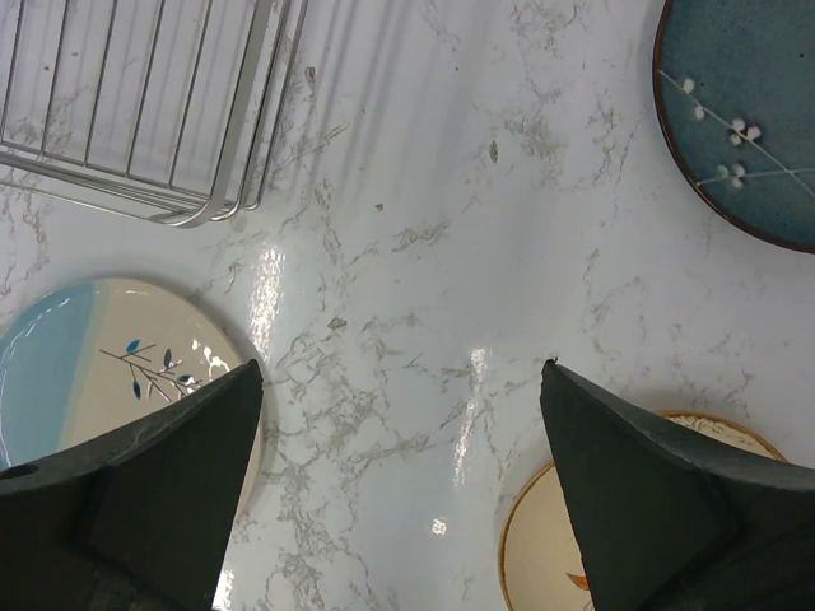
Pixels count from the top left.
(1) To move the teal plate at [734, 60] to the centre of the picture, should it be slid left or right?
1: left
2: right
Solution: 1
(2) Sorting detections by x descending, would the rack at [143, 108] come before or after an object sitting exactly at the image centre?
1: after
2: before
Solution: 1
